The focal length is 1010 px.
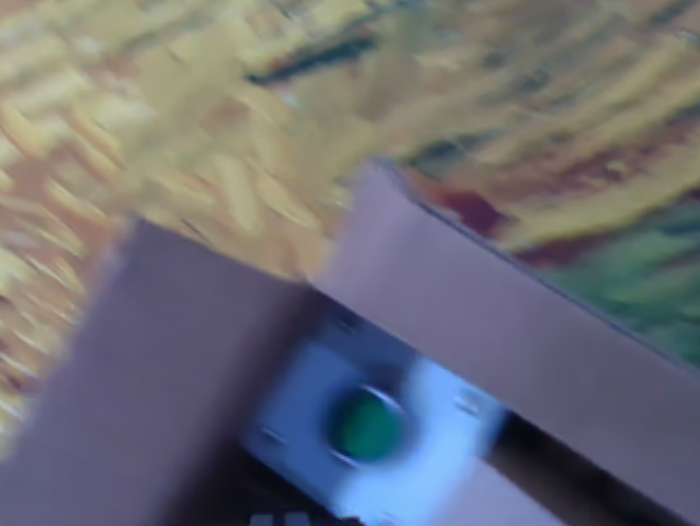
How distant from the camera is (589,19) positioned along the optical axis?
420 millimetres

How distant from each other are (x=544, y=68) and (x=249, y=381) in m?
0.195

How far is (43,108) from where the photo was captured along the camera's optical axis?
459mm

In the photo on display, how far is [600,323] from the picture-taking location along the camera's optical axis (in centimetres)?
24.9

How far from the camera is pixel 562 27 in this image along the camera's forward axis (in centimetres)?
42.1

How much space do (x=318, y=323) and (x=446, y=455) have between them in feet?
0.208

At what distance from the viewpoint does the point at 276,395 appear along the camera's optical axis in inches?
14.22

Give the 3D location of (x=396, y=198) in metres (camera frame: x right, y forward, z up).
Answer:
(0.012, 0.257, 0.016)

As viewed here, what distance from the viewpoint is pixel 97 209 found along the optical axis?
455 millimetres

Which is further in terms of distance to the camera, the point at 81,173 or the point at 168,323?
the point at 81,173

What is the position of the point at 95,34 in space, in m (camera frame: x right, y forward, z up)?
(-0.116, 0.455, 0.104)

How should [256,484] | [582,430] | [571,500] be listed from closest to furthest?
[582,430], [571,500], [256,484]

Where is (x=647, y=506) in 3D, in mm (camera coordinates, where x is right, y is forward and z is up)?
(112, 391, -92)

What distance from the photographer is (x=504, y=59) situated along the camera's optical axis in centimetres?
42.5

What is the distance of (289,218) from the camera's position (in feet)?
1.442

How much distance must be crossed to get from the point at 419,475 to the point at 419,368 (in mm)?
37

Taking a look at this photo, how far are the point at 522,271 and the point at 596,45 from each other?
19.9cm

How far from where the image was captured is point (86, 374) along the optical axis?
0.285 meters

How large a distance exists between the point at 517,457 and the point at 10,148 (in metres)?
0.268

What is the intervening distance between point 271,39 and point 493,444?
0.665ft

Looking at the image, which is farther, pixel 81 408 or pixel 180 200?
pixel 180 200

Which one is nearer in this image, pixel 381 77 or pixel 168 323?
pixel 168 323

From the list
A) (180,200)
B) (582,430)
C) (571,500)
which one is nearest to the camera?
(582,430)
